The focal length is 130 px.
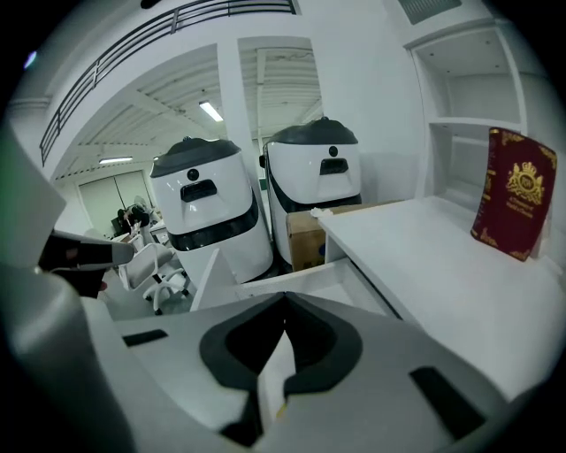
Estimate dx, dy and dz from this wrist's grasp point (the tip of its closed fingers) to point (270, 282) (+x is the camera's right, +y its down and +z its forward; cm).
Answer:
(-3.3, 8.4, 19.9)

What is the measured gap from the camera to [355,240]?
0.21 metres

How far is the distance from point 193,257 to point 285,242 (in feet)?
1.84

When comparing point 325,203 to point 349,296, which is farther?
point 325,203

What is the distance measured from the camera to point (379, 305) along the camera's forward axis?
207 millimetres

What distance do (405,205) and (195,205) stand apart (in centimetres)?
82.5

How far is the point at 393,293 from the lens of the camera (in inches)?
4.61

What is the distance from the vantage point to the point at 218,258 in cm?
25.8

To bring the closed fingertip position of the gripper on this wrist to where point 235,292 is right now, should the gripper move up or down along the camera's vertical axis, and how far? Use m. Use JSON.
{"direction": "down", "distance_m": 0.110}

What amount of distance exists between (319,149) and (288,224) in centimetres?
40.2

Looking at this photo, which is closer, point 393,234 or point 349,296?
point 393,234

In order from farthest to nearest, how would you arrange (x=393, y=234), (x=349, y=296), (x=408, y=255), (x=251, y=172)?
(x=251, y=172) → (x=349, y=296) → (x=393, y=234) → (x=408, y=255)

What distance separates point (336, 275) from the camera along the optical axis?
340mm

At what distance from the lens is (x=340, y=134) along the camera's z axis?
58.5 centimetres

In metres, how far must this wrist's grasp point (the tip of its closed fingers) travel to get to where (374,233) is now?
0.21

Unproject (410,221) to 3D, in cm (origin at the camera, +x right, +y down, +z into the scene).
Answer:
(27.5, -0.9, 23.4)

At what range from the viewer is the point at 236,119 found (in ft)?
3.40

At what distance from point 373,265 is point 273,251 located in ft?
3.03

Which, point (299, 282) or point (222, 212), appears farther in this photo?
point (222, 212)

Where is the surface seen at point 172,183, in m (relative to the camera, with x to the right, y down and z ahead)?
(-0.516, -0.190, 0.485)

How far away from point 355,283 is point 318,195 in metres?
0.49

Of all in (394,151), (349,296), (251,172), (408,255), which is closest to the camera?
(408,255)

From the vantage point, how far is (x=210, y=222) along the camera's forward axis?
61.4 cm

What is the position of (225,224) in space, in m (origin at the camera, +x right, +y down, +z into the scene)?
(-0.313, -0.006, 0.654)

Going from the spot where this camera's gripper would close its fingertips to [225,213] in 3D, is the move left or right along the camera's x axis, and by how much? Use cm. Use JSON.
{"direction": "left", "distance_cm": 30.0}

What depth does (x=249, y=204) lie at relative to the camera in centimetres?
72.0

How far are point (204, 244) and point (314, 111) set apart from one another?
15.505ft
